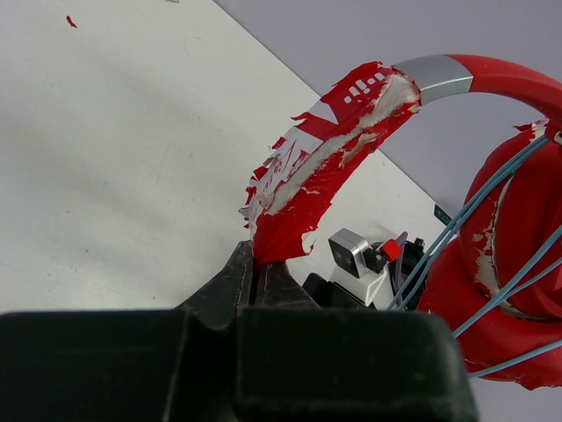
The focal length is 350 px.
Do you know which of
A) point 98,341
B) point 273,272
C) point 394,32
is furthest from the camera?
point 394,32

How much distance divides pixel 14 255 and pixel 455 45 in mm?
629

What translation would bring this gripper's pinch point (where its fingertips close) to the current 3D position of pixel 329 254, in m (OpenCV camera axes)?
(0.103, 0.054, 0.460)

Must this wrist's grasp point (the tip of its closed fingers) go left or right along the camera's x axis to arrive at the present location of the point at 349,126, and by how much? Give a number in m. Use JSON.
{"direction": "right", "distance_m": 0.026}

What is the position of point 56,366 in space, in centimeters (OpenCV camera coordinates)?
(-2.0, 1.4, 3.1)

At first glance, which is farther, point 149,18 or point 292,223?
point 149,18

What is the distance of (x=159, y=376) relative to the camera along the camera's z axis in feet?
0.117

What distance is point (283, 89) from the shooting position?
612 mm

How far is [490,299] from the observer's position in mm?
156

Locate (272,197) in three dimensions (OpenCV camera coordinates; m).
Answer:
(-0.001, -0.005, 0.108)

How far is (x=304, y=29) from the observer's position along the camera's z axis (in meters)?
0.555

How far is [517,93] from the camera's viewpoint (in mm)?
102

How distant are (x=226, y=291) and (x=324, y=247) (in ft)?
1.715

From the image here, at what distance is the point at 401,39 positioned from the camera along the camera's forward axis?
1.712ft

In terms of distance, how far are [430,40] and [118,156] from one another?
18.69 inches

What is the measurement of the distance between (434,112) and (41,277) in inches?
25.53

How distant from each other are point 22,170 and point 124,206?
10.9 cm

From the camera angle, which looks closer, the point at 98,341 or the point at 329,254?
the point at 98,341

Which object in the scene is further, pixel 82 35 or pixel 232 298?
pixel 82 35

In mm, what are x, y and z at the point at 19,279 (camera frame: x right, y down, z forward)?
(-260, 66, 347)

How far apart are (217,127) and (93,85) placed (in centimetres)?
17.0

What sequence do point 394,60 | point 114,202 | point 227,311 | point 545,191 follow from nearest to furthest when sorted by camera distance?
point 227,311
point 545,191
point 114,202
point 394,60

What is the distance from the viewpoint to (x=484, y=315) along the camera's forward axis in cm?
15.6

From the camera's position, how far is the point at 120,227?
0.414m

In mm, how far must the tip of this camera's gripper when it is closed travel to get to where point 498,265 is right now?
104

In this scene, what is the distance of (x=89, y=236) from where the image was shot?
39.2cm

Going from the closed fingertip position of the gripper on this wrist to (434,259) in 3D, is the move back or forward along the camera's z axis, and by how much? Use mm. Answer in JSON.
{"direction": "forward", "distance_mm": 35}
